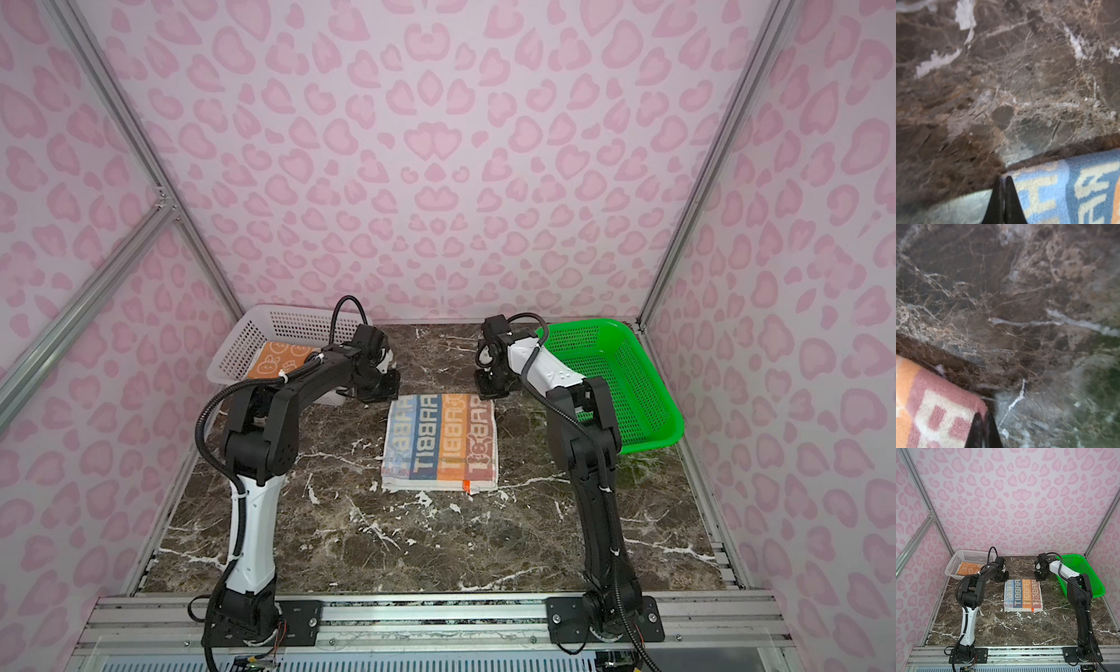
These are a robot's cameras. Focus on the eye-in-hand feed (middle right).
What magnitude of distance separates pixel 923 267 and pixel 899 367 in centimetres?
6.6

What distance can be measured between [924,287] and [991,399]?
0.302ft

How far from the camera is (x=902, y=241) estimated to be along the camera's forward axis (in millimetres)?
87

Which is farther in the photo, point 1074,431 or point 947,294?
point 1074,431

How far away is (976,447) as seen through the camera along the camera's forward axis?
0.063 m

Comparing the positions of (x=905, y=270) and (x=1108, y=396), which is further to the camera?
(x=1108, y=396)

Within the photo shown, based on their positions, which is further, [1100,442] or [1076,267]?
[1100,442]

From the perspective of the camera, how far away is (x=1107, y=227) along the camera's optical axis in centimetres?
9.2

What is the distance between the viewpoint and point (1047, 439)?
119 mm

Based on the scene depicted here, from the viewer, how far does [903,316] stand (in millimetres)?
96

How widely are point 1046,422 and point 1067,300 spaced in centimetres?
8.4

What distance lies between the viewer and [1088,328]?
0.103 metres

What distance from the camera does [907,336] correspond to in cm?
9.9

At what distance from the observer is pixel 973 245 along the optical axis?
0.090m

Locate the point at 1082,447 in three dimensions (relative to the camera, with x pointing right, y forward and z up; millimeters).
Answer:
(55, 121, -80)

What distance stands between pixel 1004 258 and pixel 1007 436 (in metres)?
0.125

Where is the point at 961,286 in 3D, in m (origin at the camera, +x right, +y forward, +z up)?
(-0.032, 0.094, 0.031)

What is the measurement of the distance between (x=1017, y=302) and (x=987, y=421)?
7.1 cm

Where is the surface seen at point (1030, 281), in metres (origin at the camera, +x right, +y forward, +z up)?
(0.013, 0.096, 0.032)

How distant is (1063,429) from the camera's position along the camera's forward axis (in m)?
0.117

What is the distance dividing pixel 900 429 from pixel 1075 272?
0.164m
